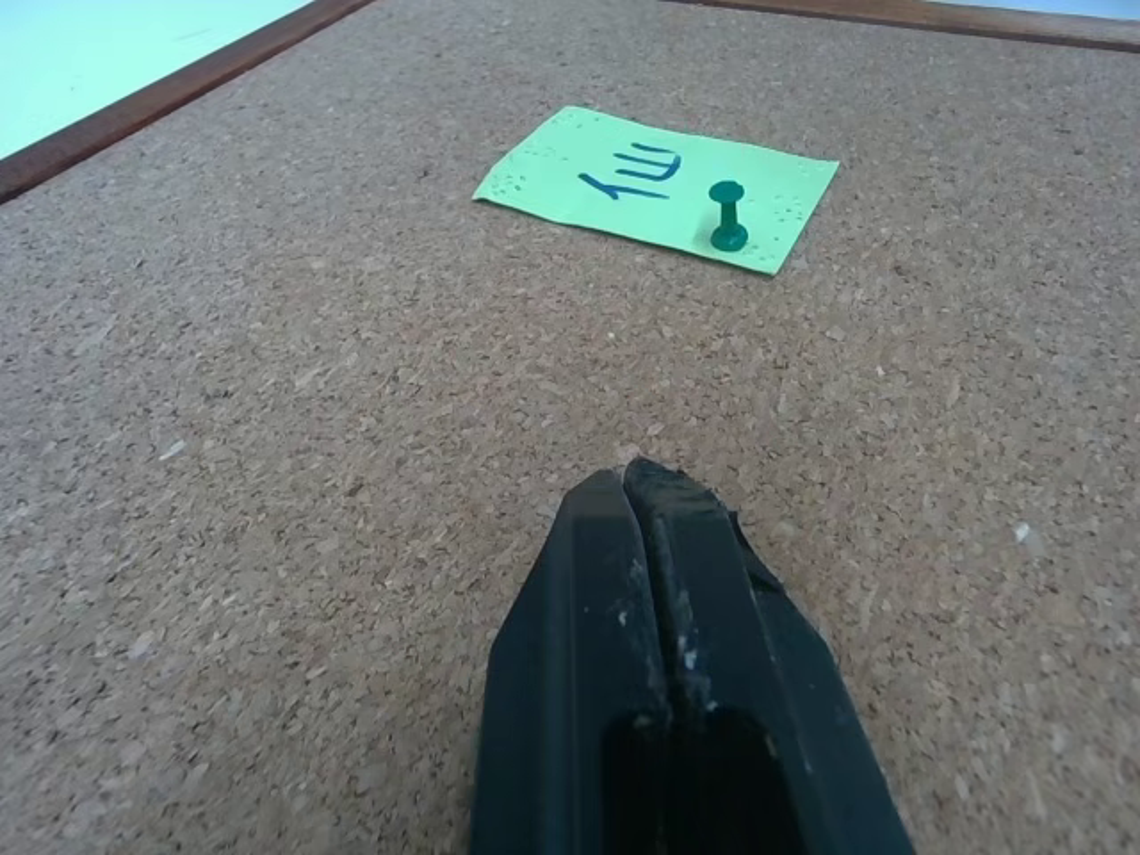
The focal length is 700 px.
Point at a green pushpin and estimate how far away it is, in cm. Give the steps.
Location: (725, 214)
Edge pixels: (727, 180), (729, 252)
Apparent span = sqrt((729 - 727)**2 + (252 - 180)**2) = 72 px
True span ~ 1.5 cm
Distance = focal length * true span / apparent span = 700 * 1.5 / 72 = 14.6 cm
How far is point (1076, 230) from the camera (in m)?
0.147
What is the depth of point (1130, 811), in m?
0.077
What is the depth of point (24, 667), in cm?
9.6
